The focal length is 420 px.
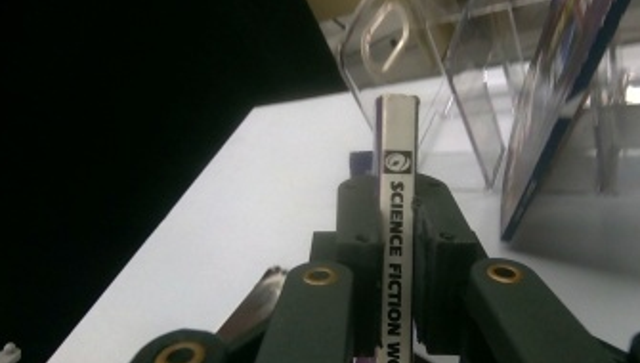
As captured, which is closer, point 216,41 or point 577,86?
point 577,86

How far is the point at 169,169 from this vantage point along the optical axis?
138.8 centimetres

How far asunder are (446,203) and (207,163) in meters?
1.49

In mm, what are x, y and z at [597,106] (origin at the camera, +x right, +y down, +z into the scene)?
(199, -54, 282)

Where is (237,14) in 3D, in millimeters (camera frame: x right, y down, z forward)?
(-288, -590, 1484)

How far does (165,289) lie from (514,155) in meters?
0.37

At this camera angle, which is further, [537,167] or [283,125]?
[283,125]

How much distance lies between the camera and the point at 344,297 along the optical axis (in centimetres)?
6.5

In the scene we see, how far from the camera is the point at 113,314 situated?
1.527 ft

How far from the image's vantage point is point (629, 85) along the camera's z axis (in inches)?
12.70

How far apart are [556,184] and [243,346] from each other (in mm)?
295

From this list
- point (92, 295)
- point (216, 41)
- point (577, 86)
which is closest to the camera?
point (577, 86)

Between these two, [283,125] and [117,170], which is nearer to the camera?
[283,125]

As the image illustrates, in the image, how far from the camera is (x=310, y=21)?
144.9 centimetres

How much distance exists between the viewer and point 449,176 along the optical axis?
355 millimetres

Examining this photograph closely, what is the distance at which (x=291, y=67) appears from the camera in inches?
62.92

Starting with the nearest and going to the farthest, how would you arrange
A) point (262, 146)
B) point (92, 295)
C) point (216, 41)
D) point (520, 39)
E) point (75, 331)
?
point (520, 39) → point (75, 331) → point (262, 146) → point (92, 295) → point (216, 41)

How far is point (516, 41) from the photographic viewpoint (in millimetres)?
356

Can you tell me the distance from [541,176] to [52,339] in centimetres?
128.5

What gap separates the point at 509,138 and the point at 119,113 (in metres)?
1.19

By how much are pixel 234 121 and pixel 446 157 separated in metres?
1.33

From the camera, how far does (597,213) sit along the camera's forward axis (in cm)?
26.5

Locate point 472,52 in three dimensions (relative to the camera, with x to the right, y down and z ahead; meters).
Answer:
(0.109, -0.092, 0.287)
